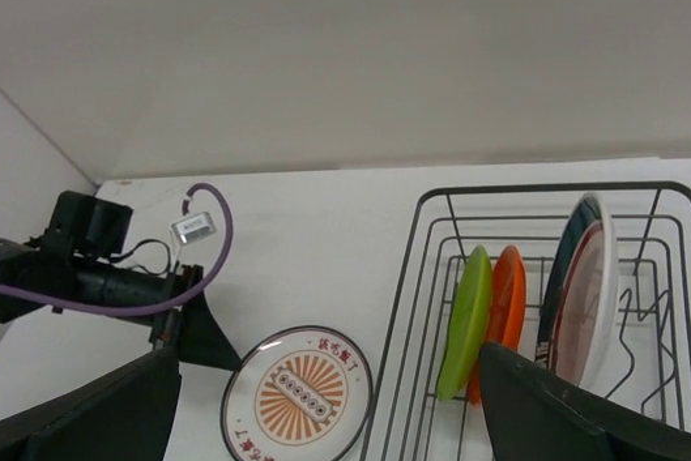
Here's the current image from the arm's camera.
Is the claim 'the orange plate at (x=507, y=314) is not on the right side of the photo' correct?
A: yes
B: no
=> B
Does the part of the orange plate at (x=507, y=314) fall inside the right half of the frame?
A: no
B: yes
=> B
Relative to the lime green plate at (x=472, y=303), is the camera's pointing error a leftward one?
A: yes
B: no
=> A
